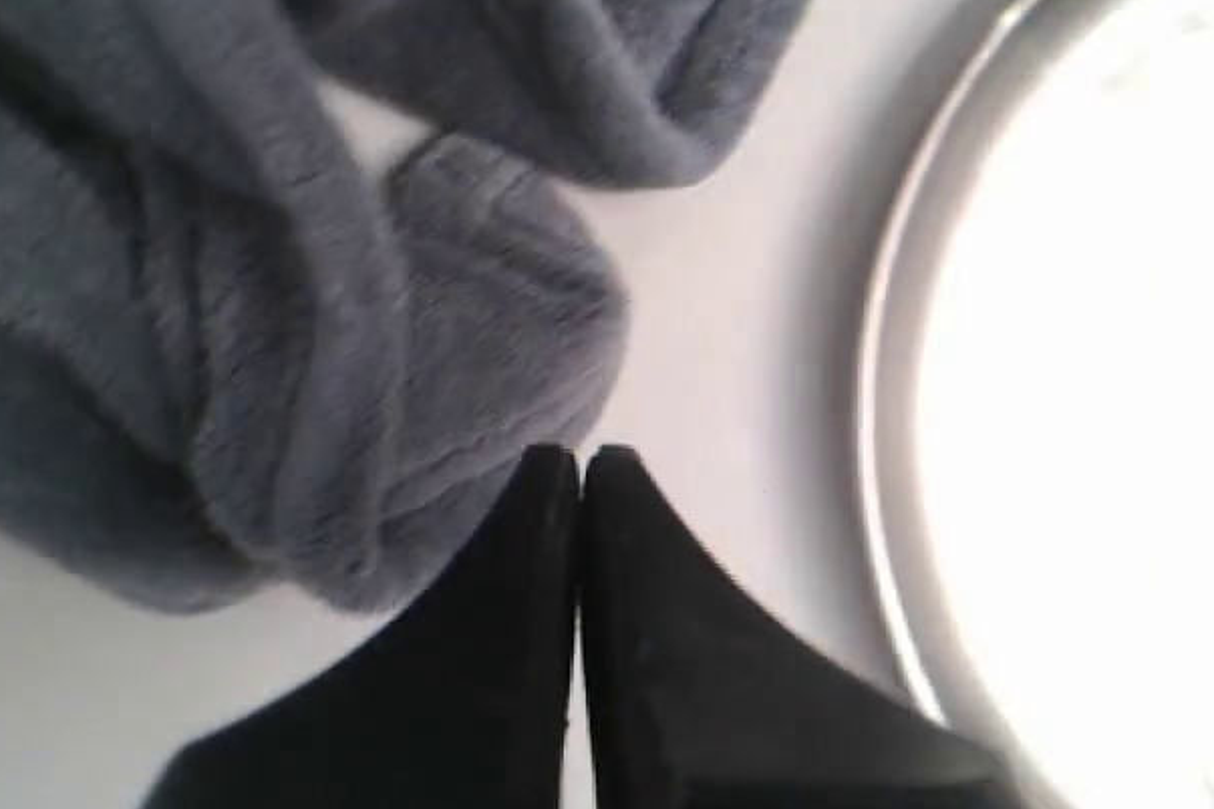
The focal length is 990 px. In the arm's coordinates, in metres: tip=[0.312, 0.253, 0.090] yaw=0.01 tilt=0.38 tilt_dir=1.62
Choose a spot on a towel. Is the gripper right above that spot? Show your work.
Towel: pixel (232, 361)
Where the gripper would land: (573, 453)
Error right in the image ≈ -0.064 m
Error up in the image ≈ 0.022 m
Image right, in the arm's axes = (cos(yaw), sin(yaw)) = (cos(0.01), sin(0.01)) = (1.000, 0.010)
Image up, in the arm's axes = (-sin(yaw), cos(yaw)) = (-0.010, 1.000)
Move = error right · image right + error up · image up = -0.064 · (1.000, 0.010) + 0.022 · (-0.010, 1.000) = (-0.064, 0.021) m
Goal = tip + move = (0.312, 0.253) + (-0.064, 0.021) = (0.248, 0.274) m
Length of the move = √((-0.064)² + 0.021²) = 0.067 m
Lined up (within 0.02 m)? 0.067 ≥ 0.02, so no
